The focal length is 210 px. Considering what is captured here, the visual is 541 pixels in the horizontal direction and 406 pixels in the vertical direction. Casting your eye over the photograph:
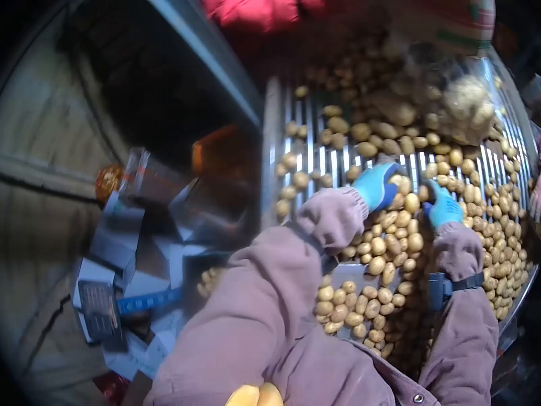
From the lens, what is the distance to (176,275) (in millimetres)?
1175

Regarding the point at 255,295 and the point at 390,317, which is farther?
the point at 390,317

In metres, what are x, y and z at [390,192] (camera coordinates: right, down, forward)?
(0.219, -0.020, 0.334)

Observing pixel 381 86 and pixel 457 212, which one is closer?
pixel 457 212

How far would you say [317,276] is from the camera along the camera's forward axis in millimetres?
286

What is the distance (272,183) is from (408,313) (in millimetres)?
487

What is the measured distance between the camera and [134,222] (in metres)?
1.087

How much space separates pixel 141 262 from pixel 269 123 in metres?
1.160

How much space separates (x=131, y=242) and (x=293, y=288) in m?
1.153

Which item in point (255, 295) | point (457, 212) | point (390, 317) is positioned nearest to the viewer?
point (255, 295)

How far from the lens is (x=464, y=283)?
21.3 cm

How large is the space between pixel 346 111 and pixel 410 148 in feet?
0.635

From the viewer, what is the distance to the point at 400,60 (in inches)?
13.08

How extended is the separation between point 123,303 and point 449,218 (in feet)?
3.553

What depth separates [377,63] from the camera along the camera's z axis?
39.1cm

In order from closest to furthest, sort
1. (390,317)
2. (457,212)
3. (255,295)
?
(255,295) → (457,212) → (390,317)

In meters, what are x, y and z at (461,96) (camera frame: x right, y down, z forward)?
(0.394, -0.230, 0.249)

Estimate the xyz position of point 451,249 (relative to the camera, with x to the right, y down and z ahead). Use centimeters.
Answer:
(30.7, 7.8, 24.6)

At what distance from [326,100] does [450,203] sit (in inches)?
16.82

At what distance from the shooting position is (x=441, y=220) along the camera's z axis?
1.018 feet

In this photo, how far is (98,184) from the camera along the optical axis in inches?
44.10

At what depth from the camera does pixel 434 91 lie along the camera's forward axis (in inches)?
11.80
